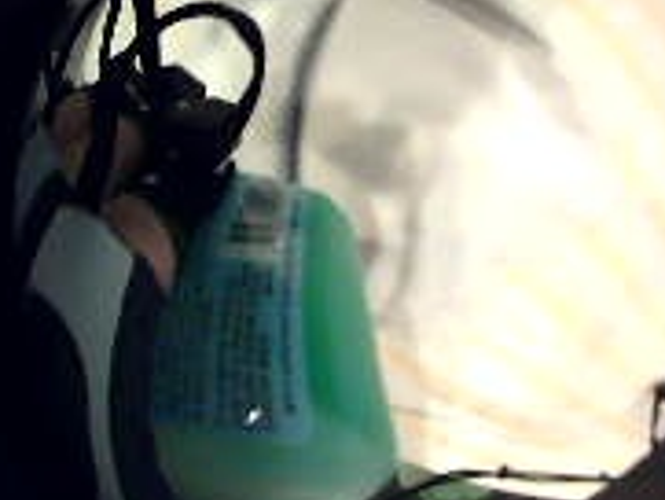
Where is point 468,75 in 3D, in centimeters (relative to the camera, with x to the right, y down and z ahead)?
(7.7, -11.1, 15.5)

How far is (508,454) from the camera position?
26.6 centimetres

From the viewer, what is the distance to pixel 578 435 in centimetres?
22.4

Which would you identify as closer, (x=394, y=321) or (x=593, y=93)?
(x=593, y=93)

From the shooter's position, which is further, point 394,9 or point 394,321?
point 394,321

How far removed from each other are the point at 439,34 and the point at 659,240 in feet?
0.78

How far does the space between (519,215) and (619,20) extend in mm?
180

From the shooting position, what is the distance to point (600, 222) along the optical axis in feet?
0.51

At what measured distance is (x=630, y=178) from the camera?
0.13 m

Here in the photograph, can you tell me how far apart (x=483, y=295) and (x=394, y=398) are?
143 millimetres

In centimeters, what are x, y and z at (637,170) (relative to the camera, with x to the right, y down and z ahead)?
(21.2, -5.4, 12.9)

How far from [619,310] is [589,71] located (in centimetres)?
20.3

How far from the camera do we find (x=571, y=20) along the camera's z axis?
0.12 metres

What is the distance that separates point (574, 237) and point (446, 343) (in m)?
0.14

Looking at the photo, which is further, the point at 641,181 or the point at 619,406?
the point at 619,406

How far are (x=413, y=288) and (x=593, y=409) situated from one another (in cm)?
23.8

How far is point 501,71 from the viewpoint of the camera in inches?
5.72

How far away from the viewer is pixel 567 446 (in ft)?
0.77

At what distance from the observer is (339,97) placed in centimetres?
19.3

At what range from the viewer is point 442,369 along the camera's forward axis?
9.61 inches

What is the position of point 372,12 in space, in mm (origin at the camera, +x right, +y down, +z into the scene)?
(9, -161, 170)
